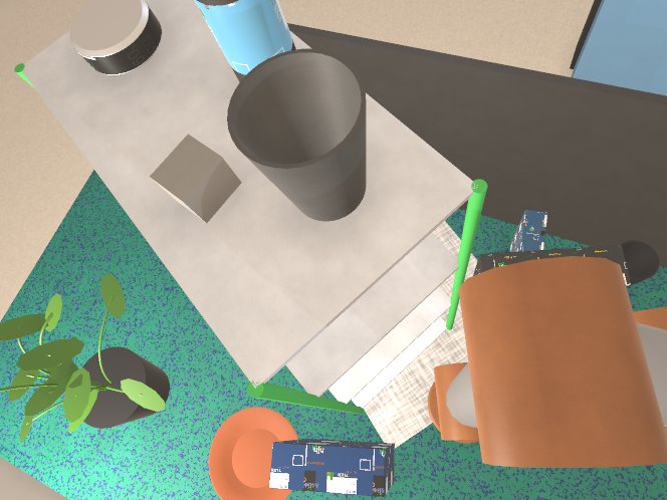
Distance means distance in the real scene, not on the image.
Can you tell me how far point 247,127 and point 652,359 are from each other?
0.294m

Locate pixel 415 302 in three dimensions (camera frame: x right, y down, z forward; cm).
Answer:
(9.5, 6.1, 55.6)

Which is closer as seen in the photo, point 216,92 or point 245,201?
point 245,201

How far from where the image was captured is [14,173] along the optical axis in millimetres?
2136

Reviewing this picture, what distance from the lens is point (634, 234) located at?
129.7 cm

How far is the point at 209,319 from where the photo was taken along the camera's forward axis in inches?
15.06

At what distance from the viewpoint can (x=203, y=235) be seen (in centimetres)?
40.9

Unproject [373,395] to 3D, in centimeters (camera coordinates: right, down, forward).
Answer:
(7.5, 27.2, 91.0)

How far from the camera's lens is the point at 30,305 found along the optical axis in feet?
3.681

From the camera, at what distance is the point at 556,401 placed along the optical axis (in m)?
0.237

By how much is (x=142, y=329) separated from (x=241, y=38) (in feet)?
2.741

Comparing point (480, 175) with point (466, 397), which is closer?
point (466, 397)

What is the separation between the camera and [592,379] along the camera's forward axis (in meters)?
0.236

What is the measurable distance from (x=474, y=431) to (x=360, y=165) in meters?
0.485

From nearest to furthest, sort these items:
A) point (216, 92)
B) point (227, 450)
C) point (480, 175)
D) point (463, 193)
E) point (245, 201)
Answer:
point (463, 193)
point (245, 201)
point (216, 92)
point (227, 450)
point (480, 175)

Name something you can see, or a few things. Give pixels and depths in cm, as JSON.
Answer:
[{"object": "block", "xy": [197, 178], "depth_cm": 37.6}, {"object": "cup", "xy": [303, 127], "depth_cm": 37.4}, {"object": "plate", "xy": [248, 459], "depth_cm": 91.6}, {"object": "box", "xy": [332, 466], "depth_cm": 68.7}]

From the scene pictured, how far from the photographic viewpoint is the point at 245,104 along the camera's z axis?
0.321 m

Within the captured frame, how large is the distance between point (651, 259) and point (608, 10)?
38.54 inches
